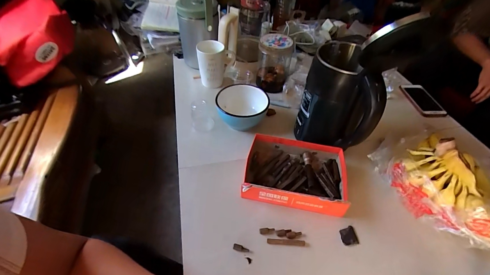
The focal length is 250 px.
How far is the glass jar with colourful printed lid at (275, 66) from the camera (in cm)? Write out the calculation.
Edge pixels: (278, 33), (269, 92)
Real span: about 18.7 cm
Span in pixels = sqrt((278 - 269)^2 + (92 - 33)^2) = 60 px
Distance from the camera = focal length * real span / span in pixels = 250 * 18.7 / 60 = 77.9 cm
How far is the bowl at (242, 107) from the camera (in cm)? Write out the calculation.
Edge pixels: (215, 102), (270, 102)
Real span: about 14.8 cm
Span in pixels = 270 - 215 = 55 px
Distance from the camera = focal length * real span / span in pixels = 250 * 14.8 / 55 = 67.3 cm
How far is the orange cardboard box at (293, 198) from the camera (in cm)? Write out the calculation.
Edge pixels: (245, 165), (347, 183)
Real span: about 22.8 cm
Span in pixels = sqrt((347 - 245)^2 + (183 - 165)^2) = 104 px
Distance from the camera = focal length * real span / span in pixels = 250 * 22.8 / 104 = 54.8 cm
